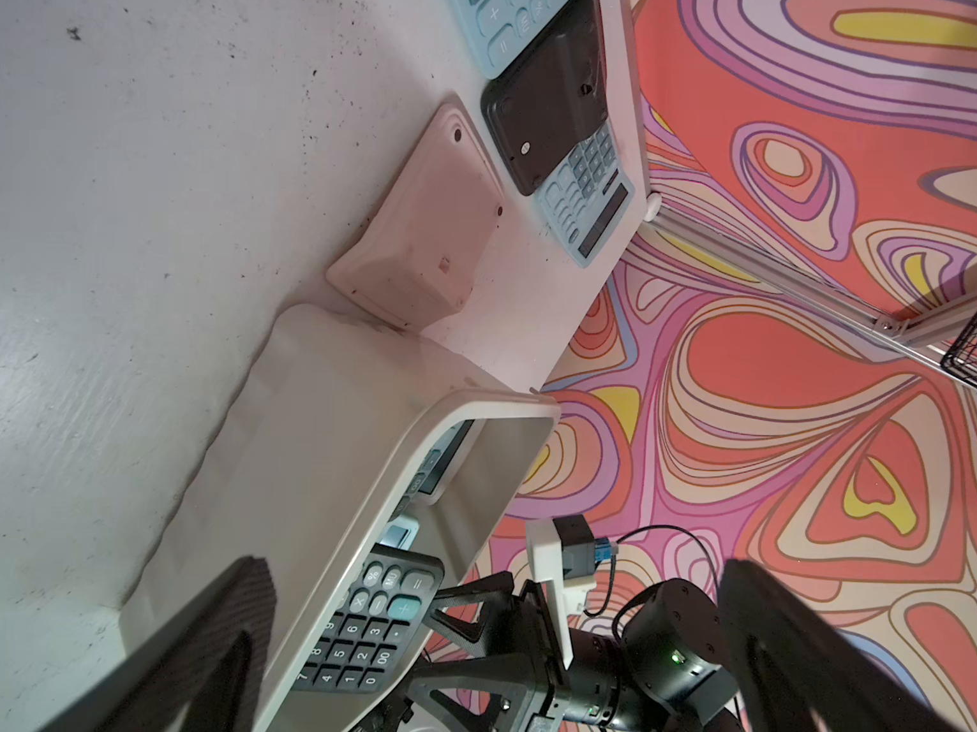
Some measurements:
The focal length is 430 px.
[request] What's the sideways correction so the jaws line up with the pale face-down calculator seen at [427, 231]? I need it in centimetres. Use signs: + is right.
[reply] -6.4
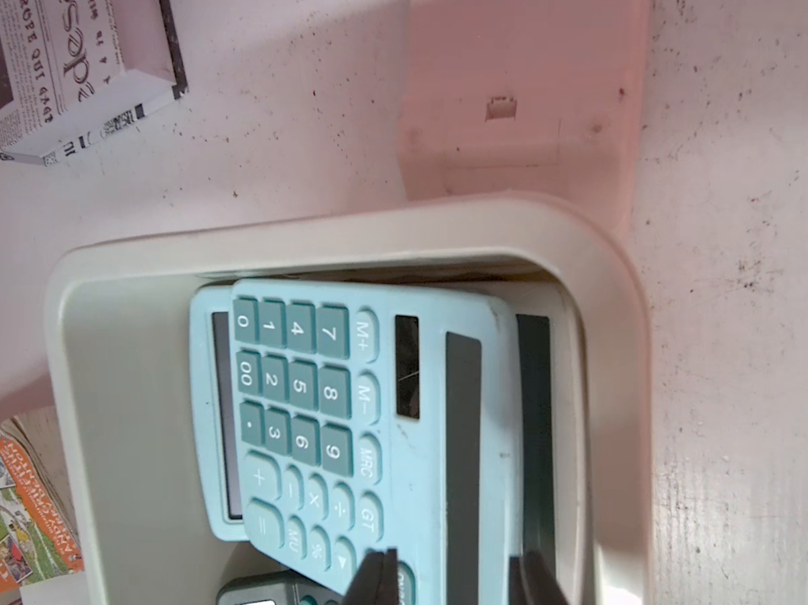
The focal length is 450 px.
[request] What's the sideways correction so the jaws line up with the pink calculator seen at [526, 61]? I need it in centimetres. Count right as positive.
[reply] 2.9
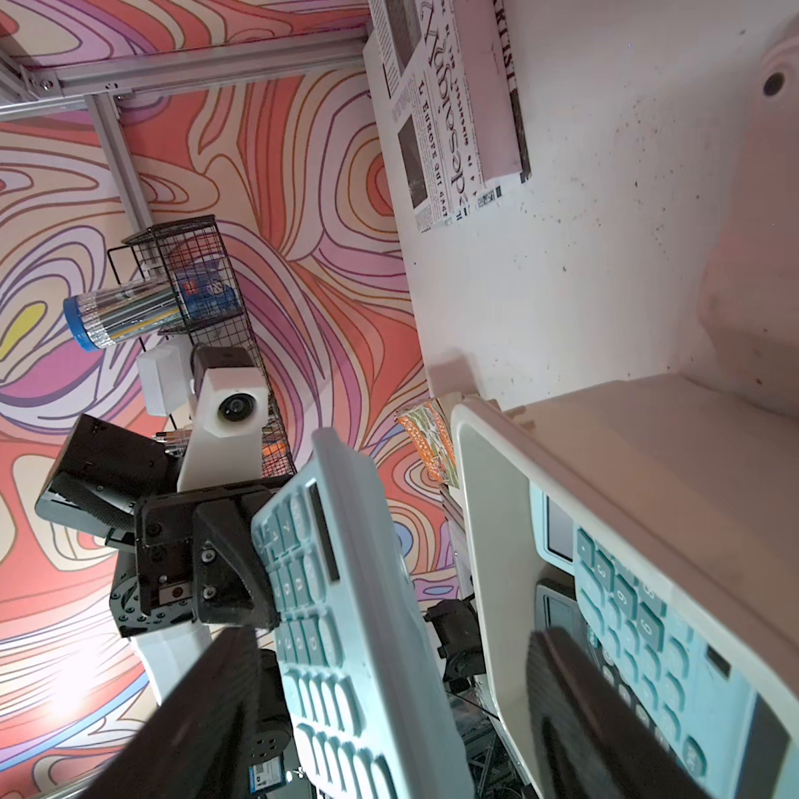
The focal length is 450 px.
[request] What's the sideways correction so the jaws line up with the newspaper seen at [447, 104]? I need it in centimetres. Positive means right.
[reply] 3.7
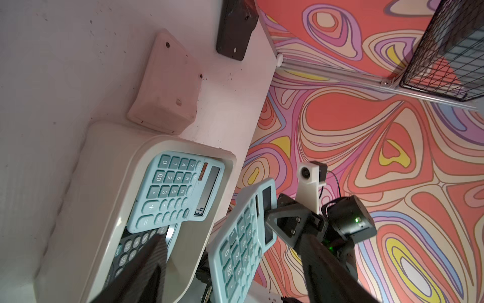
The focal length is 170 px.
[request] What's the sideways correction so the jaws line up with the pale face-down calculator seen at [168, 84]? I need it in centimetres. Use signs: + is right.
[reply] -12.7
